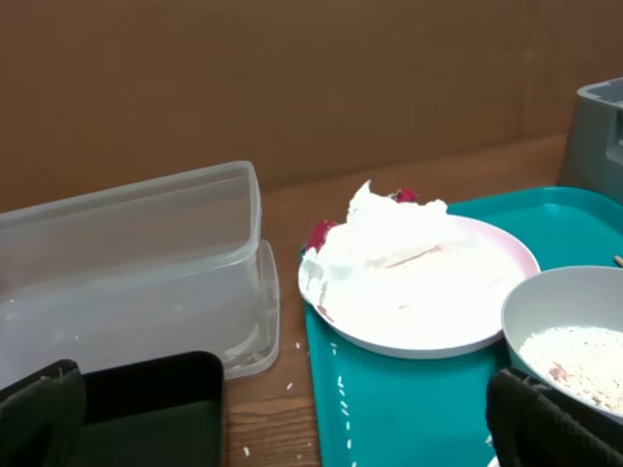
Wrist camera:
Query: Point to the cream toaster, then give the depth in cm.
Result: no cream toaster in view
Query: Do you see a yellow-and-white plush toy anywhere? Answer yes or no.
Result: no
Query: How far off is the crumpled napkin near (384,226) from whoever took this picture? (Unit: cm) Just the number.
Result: 38.6
